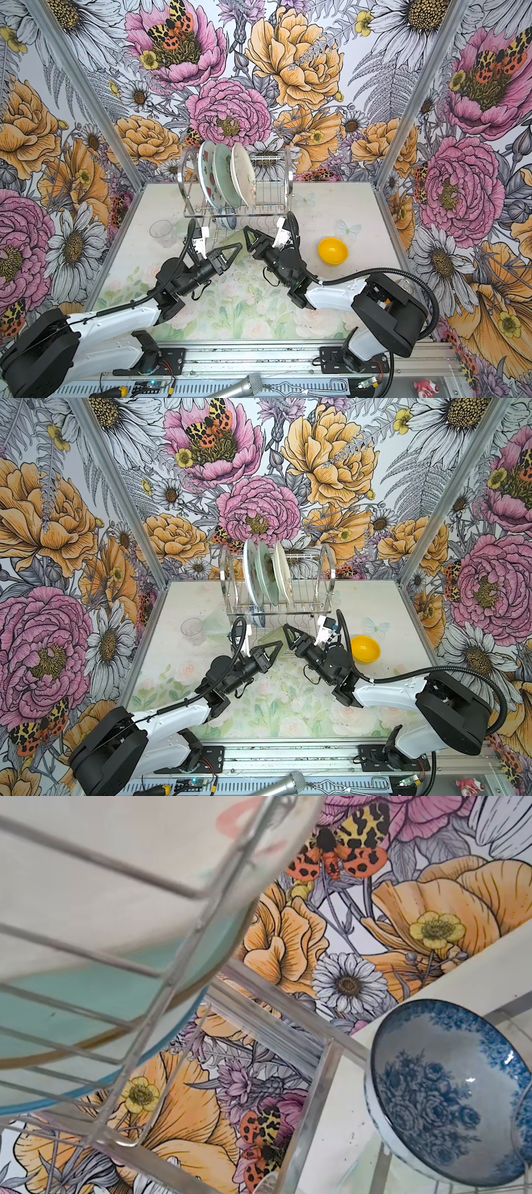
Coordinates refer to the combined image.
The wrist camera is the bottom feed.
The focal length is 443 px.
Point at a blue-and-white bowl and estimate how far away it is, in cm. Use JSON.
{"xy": [449, 1095], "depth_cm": 32.4}
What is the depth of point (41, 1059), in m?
0.130
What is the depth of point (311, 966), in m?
0.709
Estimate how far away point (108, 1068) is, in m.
0.159
